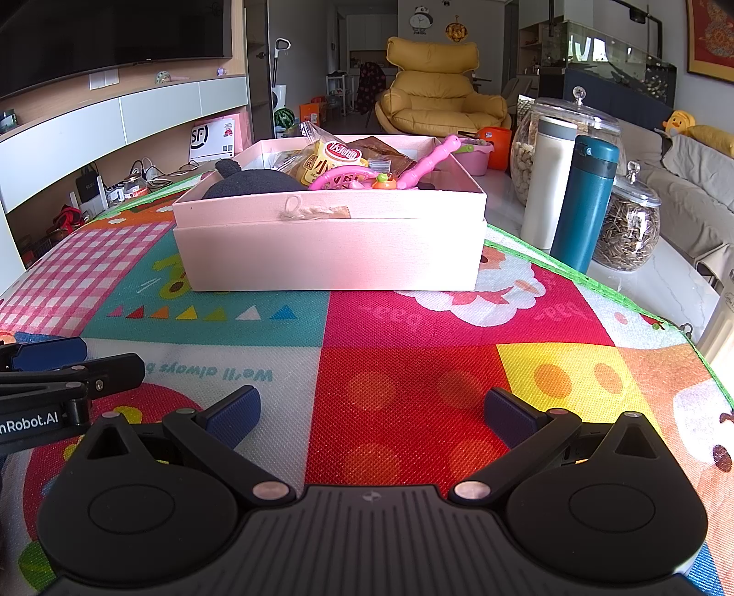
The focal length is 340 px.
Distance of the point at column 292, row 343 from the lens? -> 186 millimetres
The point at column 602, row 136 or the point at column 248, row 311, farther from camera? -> the point at column 602, row 136
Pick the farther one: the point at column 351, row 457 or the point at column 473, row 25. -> the point at column 473, row 25
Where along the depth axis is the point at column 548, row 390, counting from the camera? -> 158 millimetres
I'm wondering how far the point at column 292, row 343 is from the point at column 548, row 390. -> 141 millimetres
